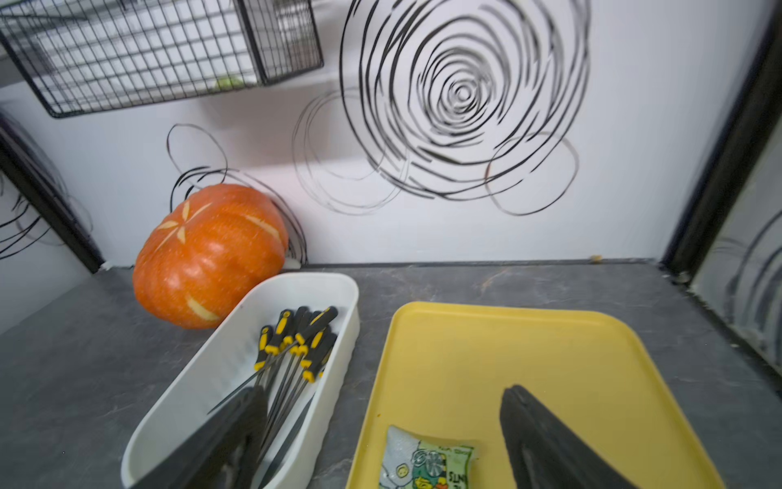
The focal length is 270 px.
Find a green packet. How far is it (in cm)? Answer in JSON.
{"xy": [422, 464], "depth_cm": 23.5}
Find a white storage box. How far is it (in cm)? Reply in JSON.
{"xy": [218, 367], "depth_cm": 32.6}
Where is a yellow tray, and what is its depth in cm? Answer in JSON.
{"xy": [457, 352], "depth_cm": 32.3}
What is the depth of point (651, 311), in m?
0.327
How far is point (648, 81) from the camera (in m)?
0.329
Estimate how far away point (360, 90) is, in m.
0.403
